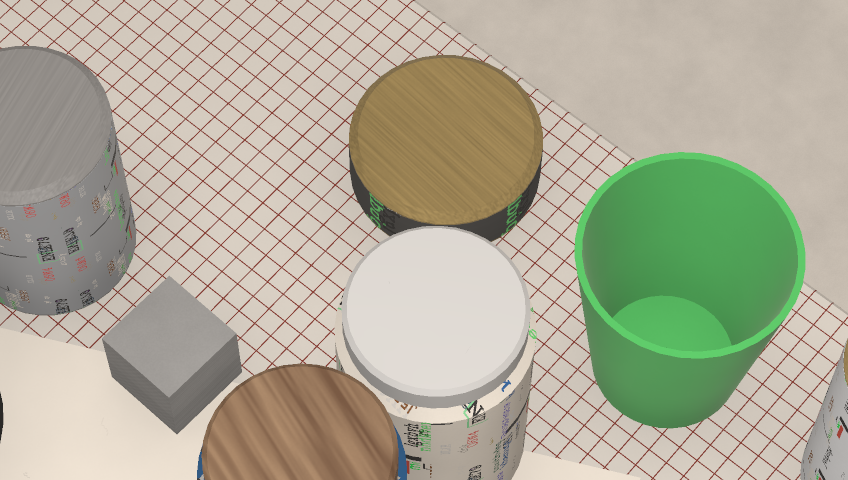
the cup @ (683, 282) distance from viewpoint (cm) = 105
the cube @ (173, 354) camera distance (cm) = 101
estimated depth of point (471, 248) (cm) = 93
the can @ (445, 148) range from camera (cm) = 106
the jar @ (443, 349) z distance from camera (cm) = 91
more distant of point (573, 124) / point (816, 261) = point (816, 261)
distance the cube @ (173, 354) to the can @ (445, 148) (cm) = 15
